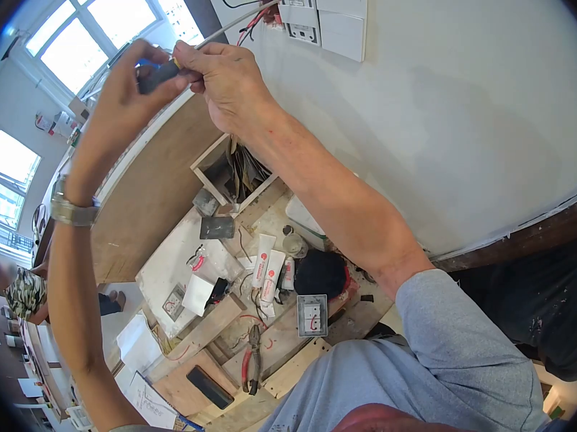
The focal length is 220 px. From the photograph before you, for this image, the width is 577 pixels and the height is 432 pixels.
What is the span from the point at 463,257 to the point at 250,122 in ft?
1.97

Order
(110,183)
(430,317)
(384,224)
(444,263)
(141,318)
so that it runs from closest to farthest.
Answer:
(430,317)
(384,224)
(110,183)
(444,263)
(141,318)

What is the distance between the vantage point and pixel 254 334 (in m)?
0.56

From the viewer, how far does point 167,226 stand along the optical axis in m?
0.76

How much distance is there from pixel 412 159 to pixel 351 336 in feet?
1.67

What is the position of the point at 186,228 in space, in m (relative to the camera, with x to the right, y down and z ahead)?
(-0.366, 0.045, 0.732)

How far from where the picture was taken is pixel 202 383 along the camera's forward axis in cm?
51.5

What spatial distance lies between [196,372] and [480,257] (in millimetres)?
874

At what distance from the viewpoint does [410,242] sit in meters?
0.25

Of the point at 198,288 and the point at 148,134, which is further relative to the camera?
the point at 198,288

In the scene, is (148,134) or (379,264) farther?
(148,134)

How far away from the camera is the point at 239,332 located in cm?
62.8

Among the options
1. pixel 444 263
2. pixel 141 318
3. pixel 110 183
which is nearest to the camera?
pixel 110 183

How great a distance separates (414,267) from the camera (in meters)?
0.24

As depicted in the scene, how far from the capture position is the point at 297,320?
0.56 m

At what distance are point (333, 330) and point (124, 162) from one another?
79.8cm

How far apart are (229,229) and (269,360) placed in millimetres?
435

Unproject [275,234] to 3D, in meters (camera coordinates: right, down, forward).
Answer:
(-0.043, 0.060, 0.708)

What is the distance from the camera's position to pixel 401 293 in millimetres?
227

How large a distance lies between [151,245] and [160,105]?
72.8 cm

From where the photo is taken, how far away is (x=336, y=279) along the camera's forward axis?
56.9cm

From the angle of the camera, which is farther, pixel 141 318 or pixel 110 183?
pixel 141 318

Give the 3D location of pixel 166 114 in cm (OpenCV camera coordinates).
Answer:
(-36.0, -29.6, 53.0)
